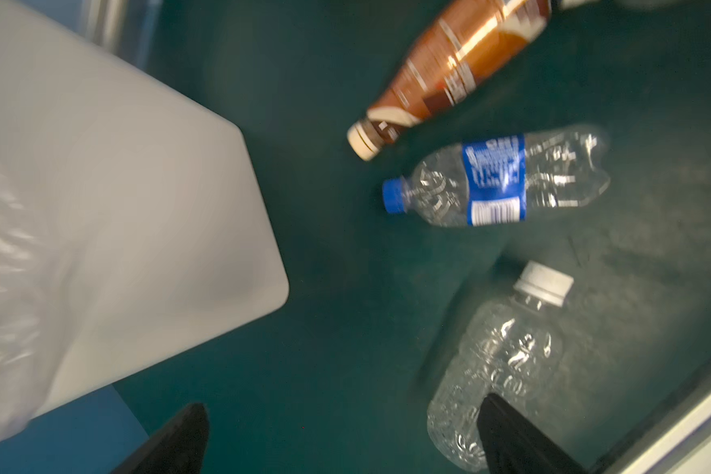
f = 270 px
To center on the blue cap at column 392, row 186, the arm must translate right.
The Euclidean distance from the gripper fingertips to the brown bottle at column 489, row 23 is 0.25 m.
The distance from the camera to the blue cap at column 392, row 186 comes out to 0.26 m.
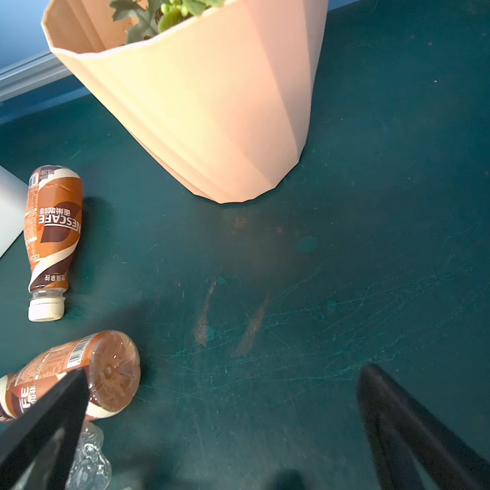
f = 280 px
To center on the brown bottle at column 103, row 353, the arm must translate left.
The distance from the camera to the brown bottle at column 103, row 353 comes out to 0.21 m.
